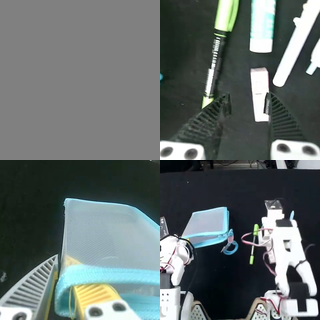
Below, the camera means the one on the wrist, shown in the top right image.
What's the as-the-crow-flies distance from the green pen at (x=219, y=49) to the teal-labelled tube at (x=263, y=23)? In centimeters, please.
About 5.0 cm apart.
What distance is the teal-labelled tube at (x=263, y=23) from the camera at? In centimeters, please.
13.5 cm, roughly.
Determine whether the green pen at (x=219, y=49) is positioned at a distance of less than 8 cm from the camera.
No
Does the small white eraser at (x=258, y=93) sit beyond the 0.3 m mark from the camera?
No
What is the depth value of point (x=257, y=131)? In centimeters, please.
Estimated at 19.5 cm.
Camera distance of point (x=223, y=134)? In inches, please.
Somewhere near 7.9 in.
